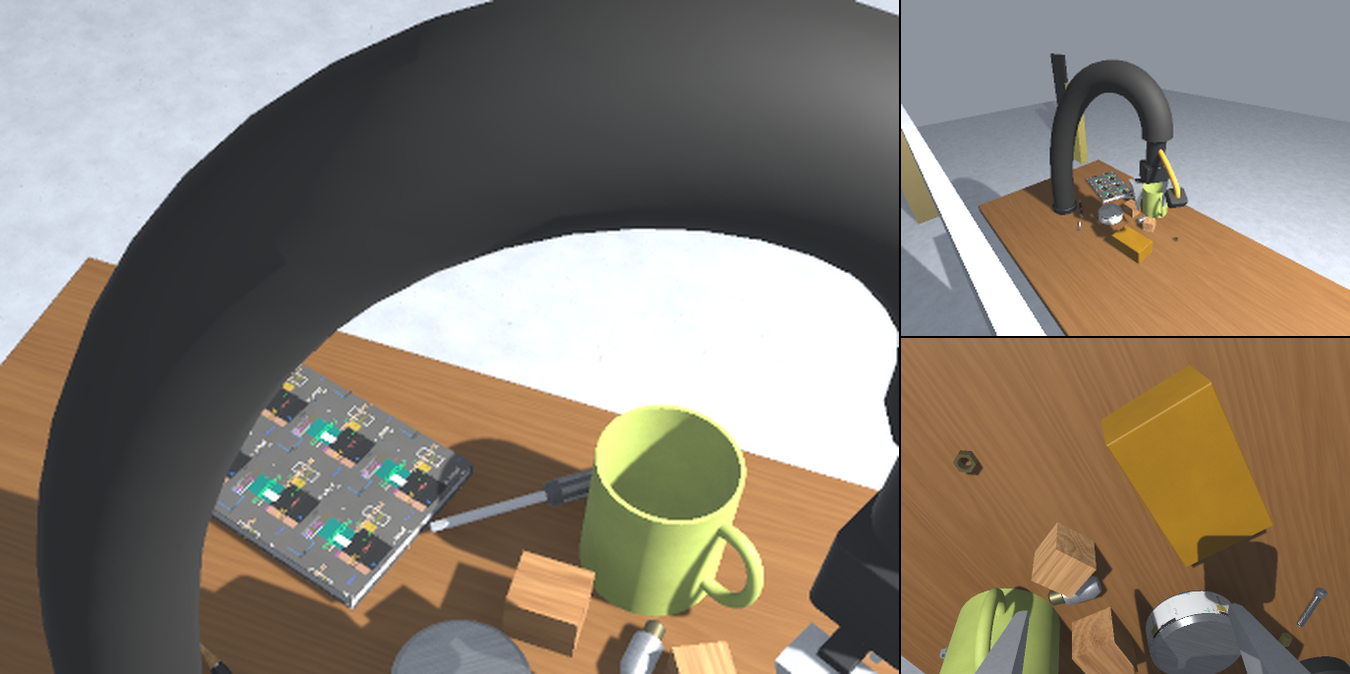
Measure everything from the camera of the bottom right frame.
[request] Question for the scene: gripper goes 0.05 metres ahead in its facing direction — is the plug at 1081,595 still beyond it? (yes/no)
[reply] yes
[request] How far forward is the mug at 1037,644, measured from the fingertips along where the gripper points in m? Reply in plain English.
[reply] For the fingertips to be even with the mug at 1037,644, the arm must advance 0.094 metres.
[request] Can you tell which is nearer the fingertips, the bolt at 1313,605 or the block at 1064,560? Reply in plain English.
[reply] Measured against the bolt at 1313,605 and the block at 1064,560, the gripper tips sit closer to the block.
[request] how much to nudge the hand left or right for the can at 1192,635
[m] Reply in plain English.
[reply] I need to move sideways to line up with the can at 1192,635, and the move is 0.070 metres to the right.
